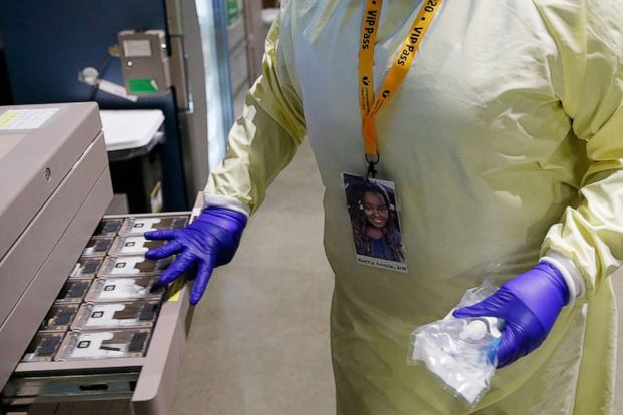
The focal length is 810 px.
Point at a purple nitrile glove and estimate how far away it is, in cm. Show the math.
Location: (523, 310)
Edges: (496, 366), (558, 272)
Size in the image = √((558 - 496)² + (366 - 272)²) = 113 px
Real size ≈ 13.7 cm
Depth = focal length · real size / size in the image = 810 · 13.7 / 113 = 98.2 cm
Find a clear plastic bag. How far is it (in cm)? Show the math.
Location: (460, 349)
Edges: (454, 393), (469, 289)
Size in the image = √((469 - 454)² + (393 - 289)²) = 105 px
Real size ≈ 12.5 cm
Depth = focal length · real size / size in the image = 810 · 12.5 / 105 = 96.4 cm
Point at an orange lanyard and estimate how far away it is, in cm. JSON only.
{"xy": [409, 43], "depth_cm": 107.3}
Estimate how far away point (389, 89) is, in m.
1.072
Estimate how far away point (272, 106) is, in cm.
131.9
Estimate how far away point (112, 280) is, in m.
1.120
